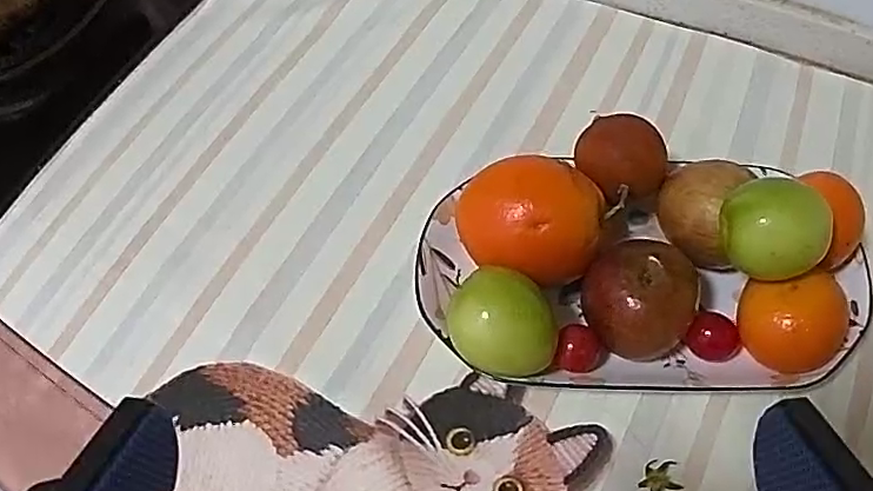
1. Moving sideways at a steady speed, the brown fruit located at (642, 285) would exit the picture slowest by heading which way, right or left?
Left.
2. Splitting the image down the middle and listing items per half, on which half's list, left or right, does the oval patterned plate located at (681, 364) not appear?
Left.
